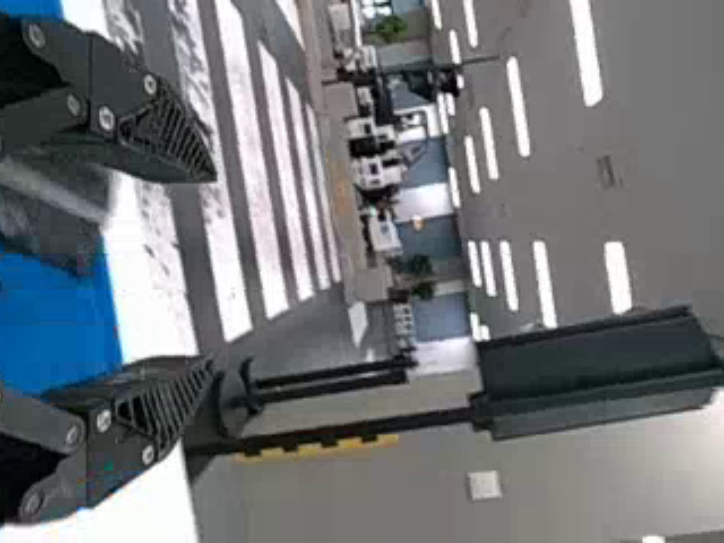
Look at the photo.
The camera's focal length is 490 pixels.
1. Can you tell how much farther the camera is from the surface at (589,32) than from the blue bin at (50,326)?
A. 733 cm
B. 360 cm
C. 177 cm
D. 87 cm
B
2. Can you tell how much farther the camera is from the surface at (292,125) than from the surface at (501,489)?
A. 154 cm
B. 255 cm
B
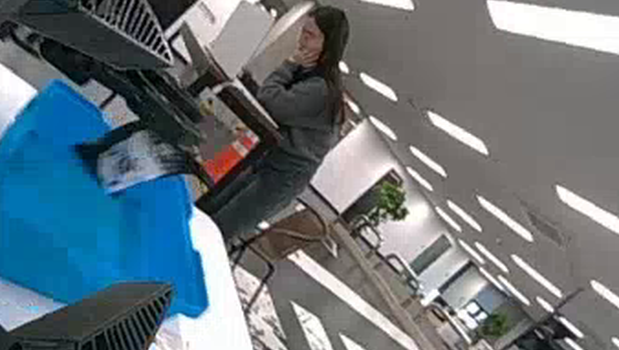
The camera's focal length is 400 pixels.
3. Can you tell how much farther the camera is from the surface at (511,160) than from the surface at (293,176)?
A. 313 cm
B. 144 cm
A
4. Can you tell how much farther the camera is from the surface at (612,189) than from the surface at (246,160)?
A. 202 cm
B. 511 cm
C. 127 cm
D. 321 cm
A
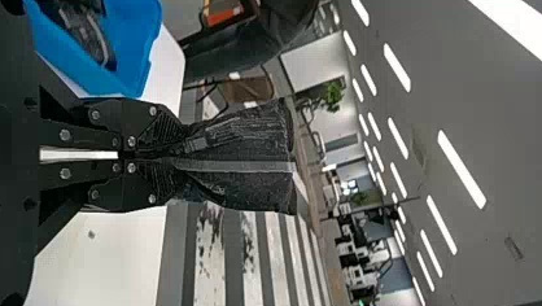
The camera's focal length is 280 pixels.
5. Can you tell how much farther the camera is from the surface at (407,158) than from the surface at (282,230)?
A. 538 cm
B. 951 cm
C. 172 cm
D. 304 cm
D
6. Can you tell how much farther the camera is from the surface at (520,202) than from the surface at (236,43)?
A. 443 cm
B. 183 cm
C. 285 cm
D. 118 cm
D
